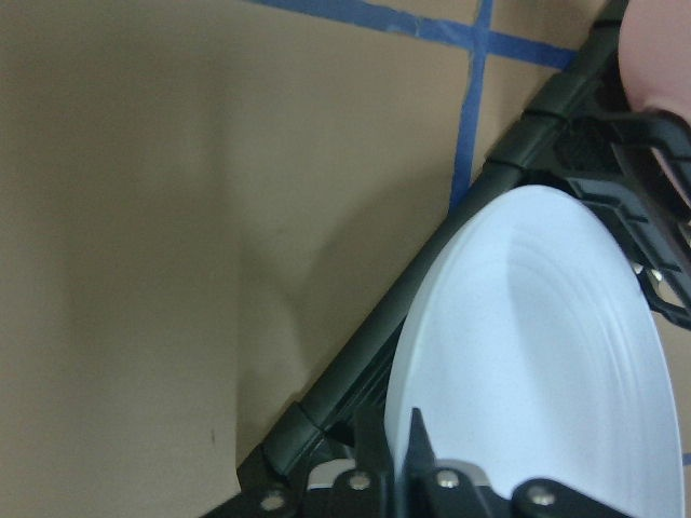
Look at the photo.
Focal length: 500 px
Input: which one is more distant point (477, 492) or point (572, 464)
Output: point (572, 464)
Input: I'd like the distance from the camera to point (431, 18). Report lengths in mm. Roughly is fine.
Output: 213
Input: What's the straight distance from point (572, 464) over to point (674, 223), in mm? Roughly is fine.
Output: 121
Input: Which one's nearer, point (676, 476) or point (663, 158)?
Output: point (663, 158)
Input: Could you estimate how far point (547, 230) is from the camera, in mm? Roughly is fine.
Output: 209
Input: Where along the depth axis is point (674, 223), counting from the camera, in mm? Roughly is fine.
Output: 191
Input: Between point (663, 158) and point (676, 476), what's the distance, in mm? Roughly is fine.
Output: 151
